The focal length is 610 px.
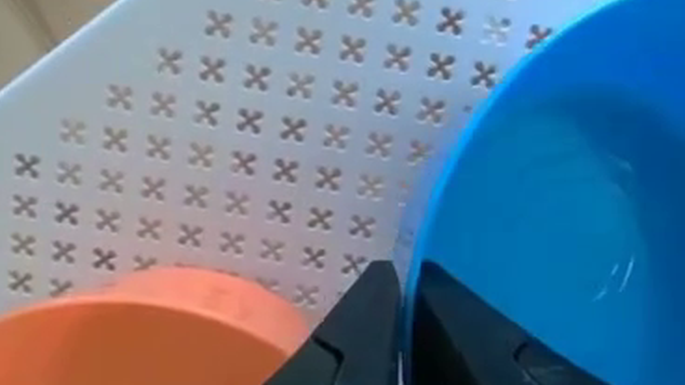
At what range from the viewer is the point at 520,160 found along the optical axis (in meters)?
0.150

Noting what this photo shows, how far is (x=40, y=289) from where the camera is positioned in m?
0.171

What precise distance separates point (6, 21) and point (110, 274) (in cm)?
20.2

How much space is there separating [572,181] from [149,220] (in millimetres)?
113

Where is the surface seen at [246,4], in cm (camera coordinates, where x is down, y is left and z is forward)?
(-4.7, 2.4, 15.2)

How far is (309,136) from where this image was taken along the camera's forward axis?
0.531 ft

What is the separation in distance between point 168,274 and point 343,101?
0.064 m

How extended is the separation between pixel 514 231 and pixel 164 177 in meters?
0.093

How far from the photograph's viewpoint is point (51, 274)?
17.0 centimetres

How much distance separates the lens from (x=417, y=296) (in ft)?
0.302

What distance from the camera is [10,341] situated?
0.116m

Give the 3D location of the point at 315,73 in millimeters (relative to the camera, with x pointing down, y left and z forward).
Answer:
(-31, 7, 157)

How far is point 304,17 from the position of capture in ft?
0.503

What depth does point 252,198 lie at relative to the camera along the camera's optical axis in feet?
0.545

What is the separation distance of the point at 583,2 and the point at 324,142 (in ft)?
0.245

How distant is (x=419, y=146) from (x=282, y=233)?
45 mm

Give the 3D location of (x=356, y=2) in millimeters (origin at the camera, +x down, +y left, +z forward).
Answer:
(-48, -4, 152)

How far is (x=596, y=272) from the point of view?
0.162 metres
